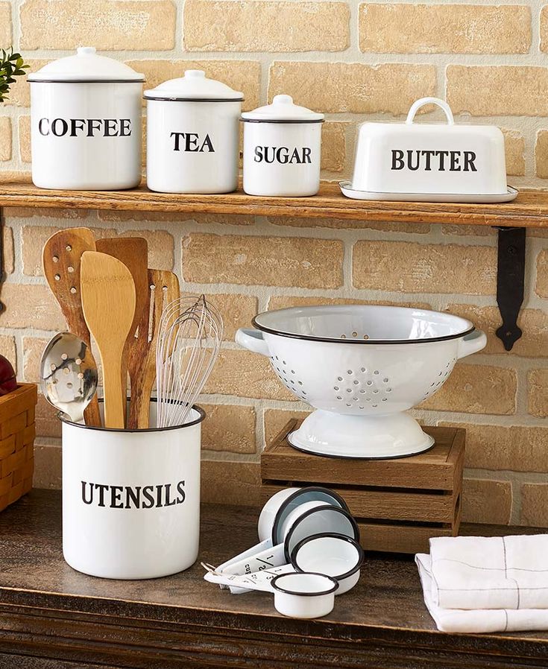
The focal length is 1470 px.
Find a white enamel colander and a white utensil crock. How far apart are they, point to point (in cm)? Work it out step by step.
White enamel colander: at (361, 372), depth ≈ 158.5 cm
White utensil crock: at (131, 499), depth ≈ 154.9 cm
Offset across the image ≈ 27.8 cm
Depth offset = 158.5 - 154.9 = 3.6 cm
Straight-line distance = sqrt(offset across the image^2 + depth offset^2) = sqrt(27.8^2 + 3.6^2) = 28.0 cm
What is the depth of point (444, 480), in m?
1.597
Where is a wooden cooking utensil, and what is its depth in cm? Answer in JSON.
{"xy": [69, 287], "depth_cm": 158.1}
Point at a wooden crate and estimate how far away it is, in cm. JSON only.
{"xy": [382, 488], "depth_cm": 162.5}
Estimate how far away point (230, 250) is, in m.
1.809
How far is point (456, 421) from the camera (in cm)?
178.8
